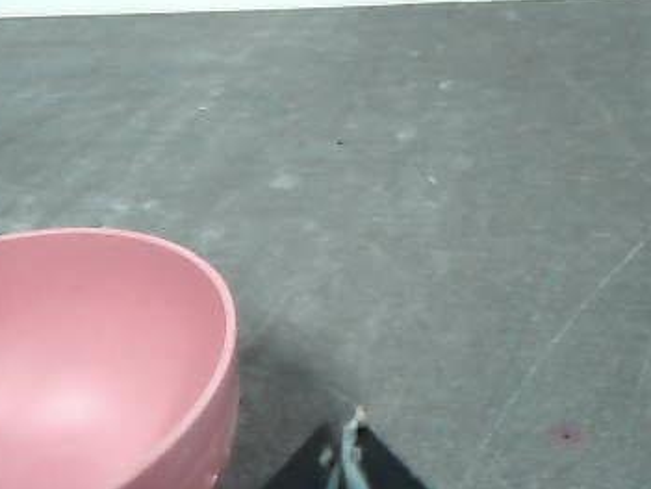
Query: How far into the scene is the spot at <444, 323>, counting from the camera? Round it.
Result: Approximately 14 inches.
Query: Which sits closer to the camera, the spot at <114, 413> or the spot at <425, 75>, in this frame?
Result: The spot at <114, 413>.
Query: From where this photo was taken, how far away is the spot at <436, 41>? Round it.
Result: Approximately 26 inches.
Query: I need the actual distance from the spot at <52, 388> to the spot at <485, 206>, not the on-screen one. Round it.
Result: Approximately 9 inches.
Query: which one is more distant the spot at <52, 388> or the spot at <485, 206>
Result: The spot at <485, 206>.
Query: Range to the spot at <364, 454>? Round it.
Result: Approximately 5 inches.
